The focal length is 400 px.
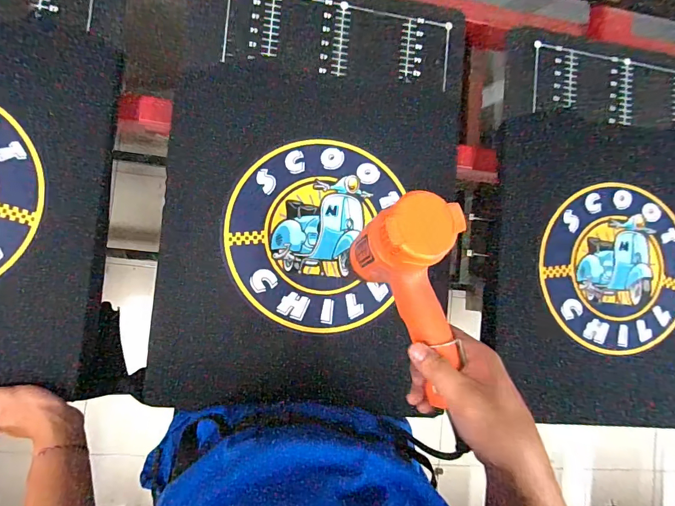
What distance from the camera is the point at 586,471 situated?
5.857 feet

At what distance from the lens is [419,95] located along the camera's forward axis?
23.53 inches

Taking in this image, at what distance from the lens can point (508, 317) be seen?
64.7cm

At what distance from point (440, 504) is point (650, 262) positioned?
55.0cm

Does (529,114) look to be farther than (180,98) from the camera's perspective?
Yes

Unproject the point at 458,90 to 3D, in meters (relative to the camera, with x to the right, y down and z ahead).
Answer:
(0.178, -0.243, 0.613)

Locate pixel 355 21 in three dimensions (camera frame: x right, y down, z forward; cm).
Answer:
(2.3, -33.4, 57.9)

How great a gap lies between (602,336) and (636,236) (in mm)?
171

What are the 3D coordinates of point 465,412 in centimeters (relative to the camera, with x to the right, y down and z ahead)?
(9.8, 12.3, 31.6)

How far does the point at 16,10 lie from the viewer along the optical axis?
1.538ft

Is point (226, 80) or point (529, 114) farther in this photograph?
point (529, 114)

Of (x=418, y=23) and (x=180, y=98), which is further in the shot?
(x=418, y=23)

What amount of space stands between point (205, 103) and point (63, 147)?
0.610ft

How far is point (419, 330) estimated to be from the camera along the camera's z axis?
0.368 meters

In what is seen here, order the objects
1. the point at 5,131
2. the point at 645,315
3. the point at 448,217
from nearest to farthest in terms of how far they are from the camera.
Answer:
the point at 448,217
the point at 5,131
the point at 645,315

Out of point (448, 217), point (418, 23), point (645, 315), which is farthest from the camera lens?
point (645, 315)

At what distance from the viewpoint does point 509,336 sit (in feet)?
2.113

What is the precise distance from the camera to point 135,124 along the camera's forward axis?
53.3 centimetres

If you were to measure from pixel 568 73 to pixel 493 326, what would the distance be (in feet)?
1.376

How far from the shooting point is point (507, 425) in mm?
317

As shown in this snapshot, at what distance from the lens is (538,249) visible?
2.076 feet

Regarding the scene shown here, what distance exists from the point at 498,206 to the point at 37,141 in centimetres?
66.1

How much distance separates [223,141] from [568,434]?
1.948 m
